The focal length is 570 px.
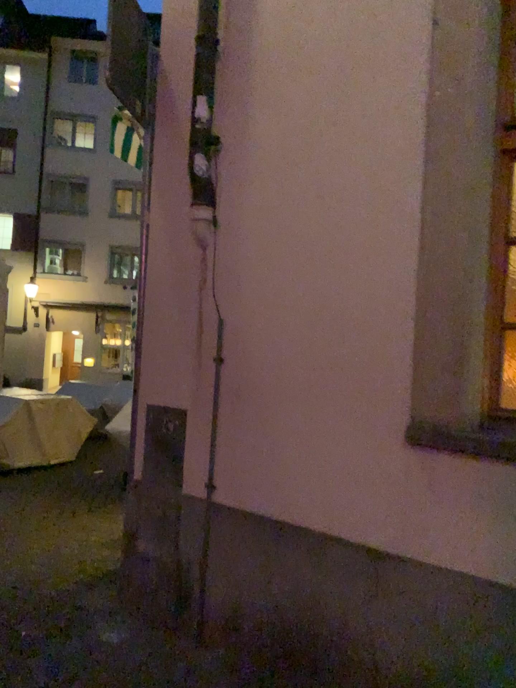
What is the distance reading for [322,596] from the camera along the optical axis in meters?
2.26

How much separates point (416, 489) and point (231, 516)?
0.90 m

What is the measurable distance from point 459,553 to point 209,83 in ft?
7.80

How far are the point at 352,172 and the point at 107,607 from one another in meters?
2.47

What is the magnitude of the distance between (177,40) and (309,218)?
1.25 metres

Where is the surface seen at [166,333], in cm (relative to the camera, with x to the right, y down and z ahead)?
(-46, -2, 292)

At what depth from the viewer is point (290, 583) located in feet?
7.72

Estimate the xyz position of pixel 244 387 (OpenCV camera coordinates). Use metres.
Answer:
(-0.06, 0.23, 2.59)

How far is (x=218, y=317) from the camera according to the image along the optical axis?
2.71m

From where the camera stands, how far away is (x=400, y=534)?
2.09 meters

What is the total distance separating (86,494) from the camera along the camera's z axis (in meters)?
4.99

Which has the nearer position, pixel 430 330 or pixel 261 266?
pixel 430 330

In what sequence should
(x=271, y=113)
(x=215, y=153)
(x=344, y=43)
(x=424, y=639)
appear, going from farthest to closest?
1. (x=215, y=153)
2. (x=271, y=113)
3. (x=344, y=43)
4. (x=424, y=639)

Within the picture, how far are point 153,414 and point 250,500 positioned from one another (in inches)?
28.9

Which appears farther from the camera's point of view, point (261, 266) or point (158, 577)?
point (158, 577)

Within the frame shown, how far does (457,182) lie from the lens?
2076 mm

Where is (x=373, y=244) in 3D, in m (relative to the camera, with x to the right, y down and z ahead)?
(0.46, -0.36, 2.23)

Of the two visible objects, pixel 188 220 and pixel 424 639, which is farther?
pixel 188 220

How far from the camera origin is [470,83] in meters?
2.09

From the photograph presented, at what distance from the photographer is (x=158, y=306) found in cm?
295

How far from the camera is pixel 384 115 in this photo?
223cm

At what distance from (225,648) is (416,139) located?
229 centimetres

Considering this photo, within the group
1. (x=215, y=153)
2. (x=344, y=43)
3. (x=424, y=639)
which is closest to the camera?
(x=424, y=639)
